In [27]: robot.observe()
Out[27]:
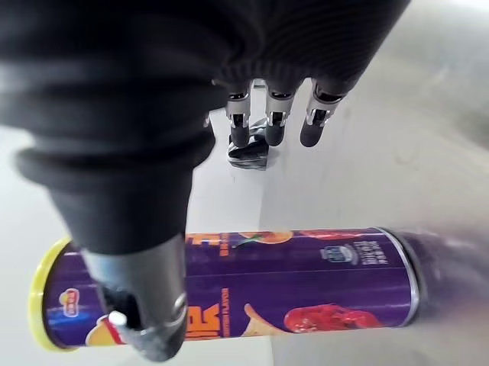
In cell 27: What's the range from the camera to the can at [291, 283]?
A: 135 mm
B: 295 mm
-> A
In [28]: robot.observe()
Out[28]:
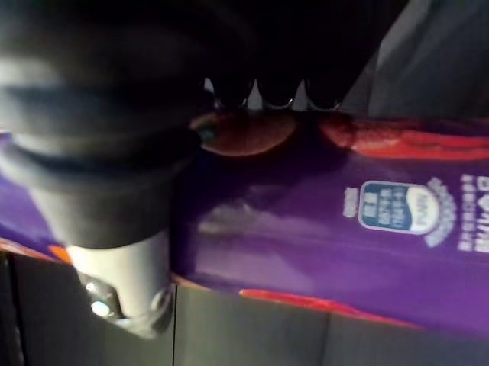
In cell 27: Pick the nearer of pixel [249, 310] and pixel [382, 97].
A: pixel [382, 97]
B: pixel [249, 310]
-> B
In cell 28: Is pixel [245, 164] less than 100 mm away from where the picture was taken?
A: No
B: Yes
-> B
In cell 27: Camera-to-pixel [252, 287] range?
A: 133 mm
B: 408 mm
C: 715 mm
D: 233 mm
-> A
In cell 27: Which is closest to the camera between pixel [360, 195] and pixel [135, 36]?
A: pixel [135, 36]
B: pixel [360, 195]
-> A
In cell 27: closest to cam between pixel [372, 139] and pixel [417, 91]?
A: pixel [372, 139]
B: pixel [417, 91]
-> B
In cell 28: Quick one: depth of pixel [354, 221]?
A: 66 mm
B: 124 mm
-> A
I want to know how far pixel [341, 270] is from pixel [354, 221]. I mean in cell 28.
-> 15 mm
